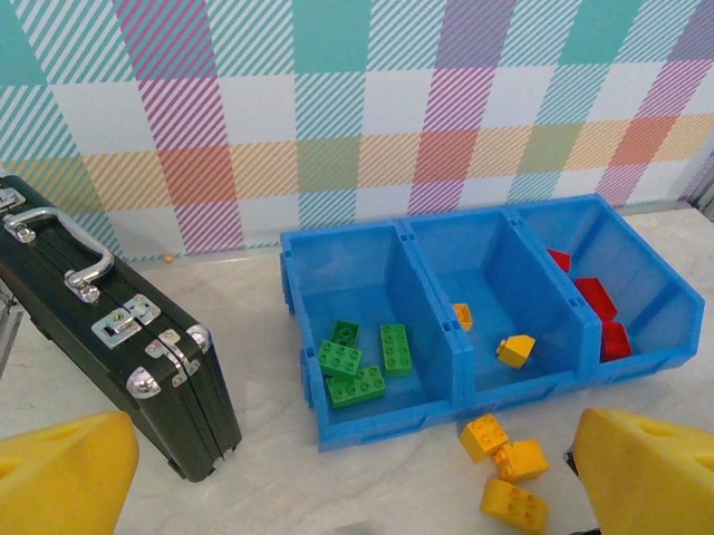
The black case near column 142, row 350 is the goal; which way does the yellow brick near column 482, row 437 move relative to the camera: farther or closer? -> Closer.
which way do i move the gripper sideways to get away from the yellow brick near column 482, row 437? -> Left.
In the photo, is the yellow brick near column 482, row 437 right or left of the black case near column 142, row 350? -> Right.
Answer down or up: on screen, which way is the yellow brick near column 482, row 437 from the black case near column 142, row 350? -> Down.
